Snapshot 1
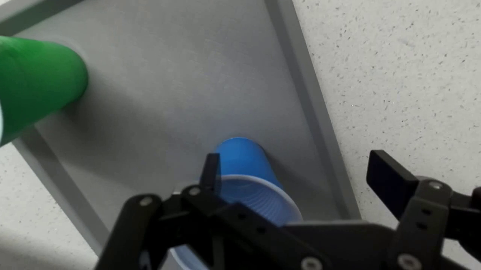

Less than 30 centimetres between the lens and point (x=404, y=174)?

Yes.

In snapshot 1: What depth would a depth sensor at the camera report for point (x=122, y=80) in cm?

26.3

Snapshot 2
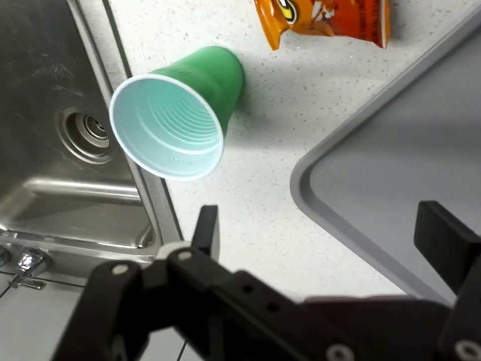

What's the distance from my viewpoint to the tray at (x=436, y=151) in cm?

33.8

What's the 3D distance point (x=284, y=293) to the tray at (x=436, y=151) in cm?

30.1

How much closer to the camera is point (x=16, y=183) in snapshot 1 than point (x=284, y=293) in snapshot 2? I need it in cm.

22.5

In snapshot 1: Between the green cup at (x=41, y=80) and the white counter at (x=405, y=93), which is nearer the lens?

green cup

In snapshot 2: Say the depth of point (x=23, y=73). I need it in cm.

53.8

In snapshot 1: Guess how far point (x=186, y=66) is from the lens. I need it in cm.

25.6

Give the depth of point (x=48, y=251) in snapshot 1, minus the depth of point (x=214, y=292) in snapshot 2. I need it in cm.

25.0

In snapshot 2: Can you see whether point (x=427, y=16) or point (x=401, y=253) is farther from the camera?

point (x=401, y=253)

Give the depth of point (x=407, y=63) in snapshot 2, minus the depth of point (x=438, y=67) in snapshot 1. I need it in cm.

5.2

